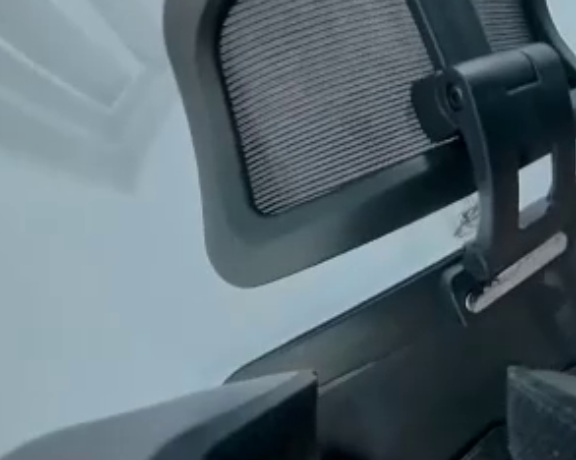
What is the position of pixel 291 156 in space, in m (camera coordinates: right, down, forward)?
(0.001, -0.042, 0.171)

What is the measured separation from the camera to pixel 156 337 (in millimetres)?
865

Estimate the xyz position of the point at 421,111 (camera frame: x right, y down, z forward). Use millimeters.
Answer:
(65, -63, 136)

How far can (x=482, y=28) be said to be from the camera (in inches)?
4.36

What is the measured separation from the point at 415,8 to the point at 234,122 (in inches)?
4.60

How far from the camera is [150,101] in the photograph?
1.109 metres

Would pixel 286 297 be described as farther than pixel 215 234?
Yes

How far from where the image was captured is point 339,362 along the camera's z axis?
190 mm

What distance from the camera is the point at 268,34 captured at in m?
0.153

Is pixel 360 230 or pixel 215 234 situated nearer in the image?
pixel 360 230

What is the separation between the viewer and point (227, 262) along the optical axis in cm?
17.8

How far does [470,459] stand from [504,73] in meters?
0.426

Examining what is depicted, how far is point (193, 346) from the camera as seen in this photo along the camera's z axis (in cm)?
92.4

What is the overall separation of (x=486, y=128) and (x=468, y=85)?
0.062ft

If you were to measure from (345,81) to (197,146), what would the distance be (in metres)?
0.100

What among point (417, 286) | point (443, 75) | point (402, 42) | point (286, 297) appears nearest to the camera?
point (443, 75)

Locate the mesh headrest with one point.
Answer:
(354, 77)

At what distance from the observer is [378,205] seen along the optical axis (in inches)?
5.50
